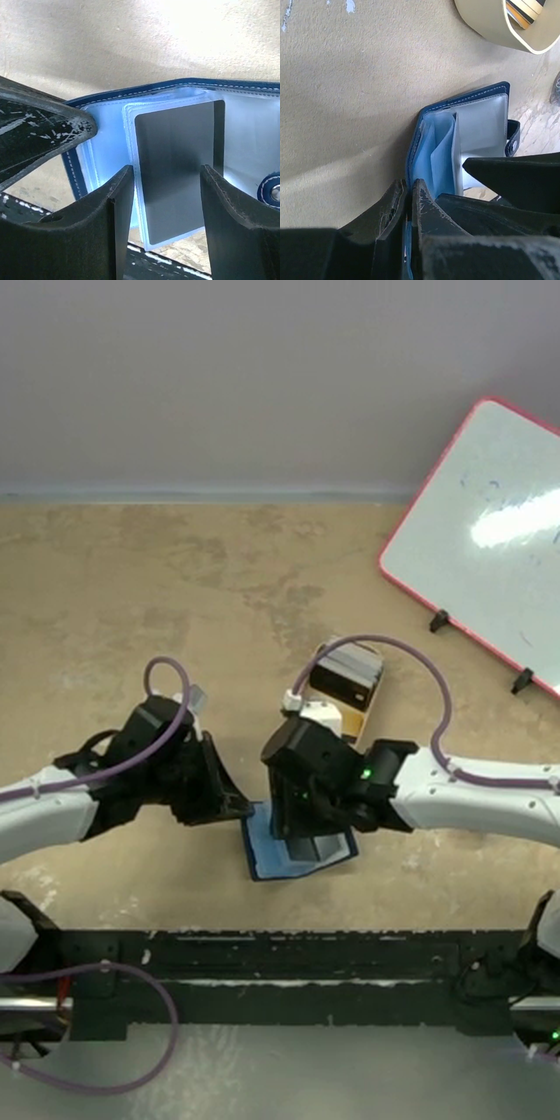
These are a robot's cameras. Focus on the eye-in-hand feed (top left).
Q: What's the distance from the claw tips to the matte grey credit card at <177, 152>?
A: 0.012 m.
